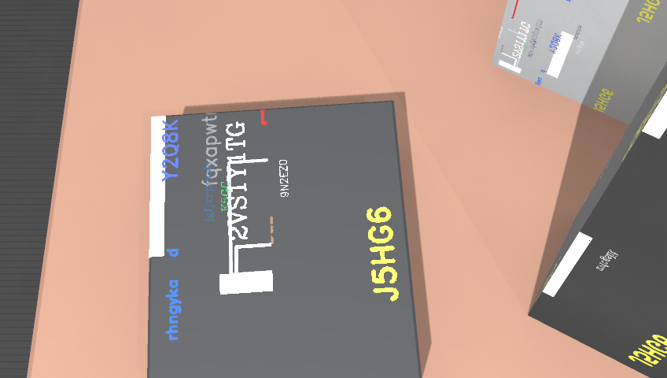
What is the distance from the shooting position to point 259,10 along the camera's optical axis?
32.6cm

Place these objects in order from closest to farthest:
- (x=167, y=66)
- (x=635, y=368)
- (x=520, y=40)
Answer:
(x=635, y=368) < (x=520, y=40) < (x=167, y=66)

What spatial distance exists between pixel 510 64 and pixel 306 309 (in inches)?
4.49

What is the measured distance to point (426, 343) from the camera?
0.910ft

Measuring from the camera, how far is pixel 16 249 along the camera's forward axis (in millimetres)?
1165

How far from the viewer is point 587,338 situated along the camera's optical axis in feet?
0.885

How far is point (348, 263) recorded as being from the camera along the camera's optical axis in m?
0.257

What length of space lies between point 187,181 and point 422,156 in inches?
3.12

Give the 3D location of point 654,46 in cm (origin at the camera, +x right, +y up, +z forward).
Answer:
(9.1, 4.0, 26.5)

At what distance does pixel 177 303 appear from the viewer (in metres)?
0.253

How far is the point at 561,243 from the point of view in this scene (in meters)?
0.289

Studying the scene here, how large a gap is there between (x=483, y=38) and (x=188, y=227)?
125mm

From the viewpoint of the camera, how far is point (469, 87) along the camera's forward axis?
0.312m

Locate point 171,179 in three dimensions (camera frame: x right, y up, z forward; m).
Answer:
(-0.047, 0.003, 0.268)

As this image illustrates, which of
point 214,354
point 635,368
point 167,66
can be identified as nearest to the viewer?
point 214,354

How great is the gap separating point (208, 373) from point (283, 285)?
0.101 ft

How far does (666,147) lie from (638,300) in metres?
0.073

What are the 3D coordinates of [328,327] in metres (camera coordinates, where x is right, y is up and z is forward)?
(-0.001, -0.037, 0.250)

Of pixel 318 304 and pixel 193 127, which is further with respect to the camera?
pixel 193 127

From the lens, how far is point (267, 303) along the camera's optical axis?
0.829ft

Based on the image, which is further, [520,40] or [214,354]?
[520,40]

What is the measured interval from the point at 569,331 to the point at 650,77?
7.9 centimetres
